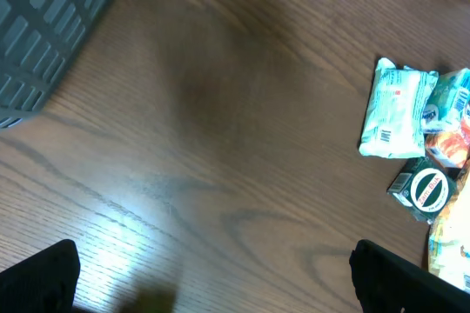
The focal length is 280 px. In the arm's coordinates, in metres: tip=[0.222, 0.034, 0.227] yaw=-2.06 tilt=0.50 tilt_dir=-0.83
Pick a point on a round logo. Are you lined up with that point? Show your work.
Round logo: at (430, 183)
Where the gripper would land: (176, 187)
Offset right in the picture: about 0.320 m
Offset up in the picture: about 0.004 m
Picture right, in the arm's axes = (cos(yaw), sin(yaw)) = (cos(-2.06), sin(-2.06)) = (-0.470, -0.883)
Picture up, in the arm's axes = (-sin(yaw), cos(yaw)) = (0.883, -0.470)
Move = offset right * picture right + offset up * picture up = 0.320 * (-0.470, -0.883) + 0.004 * (0.883, -0.470) = (-0.147, -0.284) m
Target = tip + move = (0.222, 0.034) + (-0.147, -0.284) = (0.075, -0.250) m
Length of the move = sqrt((-0.147)^2 + (-0.284)^2) = 0.320 m
Lined up (within 0.02 m)? 0.320 >= 0.02, so no
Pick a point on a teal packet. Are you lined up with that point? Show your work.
Teal packet: at (457, 85)
Where the gripper would land: (176, 187)
Offset right in the picture: about 0.325 m
Offset up in the picture: about 0.123 m
Picture right, in the arm's axes = (cos(yaw), sin(yaw)) = (cos(-2.06), sin(-2.06)) = (-0.470, -0.883)
Picture up, in the arm's axes = (-sin(yaw), cos(yaw)) = (0.883, -0.470)
Move = offset right * picture right + offset up * picture up = 0.325 * (-0.470, -0.883) + 0.123 * (0.883, -0.470) = (-0.044, -0.345) m
Target = tip + move = (0.222, 0.034) + (-0.044, -0.345) = (0.178, -0.311) m
Length of the move = sqrt((-0.044)^2 + (-0.345)^2) = 0.348 m
Lined up (within 0.02 m)? 0.348 >= 0.02, so no
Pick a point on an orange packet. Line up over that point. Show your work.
Orange packet: at (449, 144)
Where the gripper would land: (176, 187)
Offset right in the picture: about 0.340 m
Offset up in the picture: about 0.054 m
Picture right, in the arm's axes = (cos(yaw), sin(yaw)) = (cos(-2.06), sin(-2.06)) = (-0.470, -0.883)
Picture up, in the arm's axes = (-sin(yaw), cos(yaw)) = (0.883, -0.470)
Move = offset right * picture right + offset up * picture up = 0.340 * (-0.470, -0.883) + 0.054 * (0.883, -0.470) = (-0.112, -0.326) m
Target = tip + move = (0.222, 0.034) + (-0.112, -0.326) = (0.110, -0.292) m
Length of the move = sqrt((-0.112)^2 + (-0.326)^2) = 0.345 m
Lined up before moving (within 0.02 m)? 0.345 >= 0.02, so no
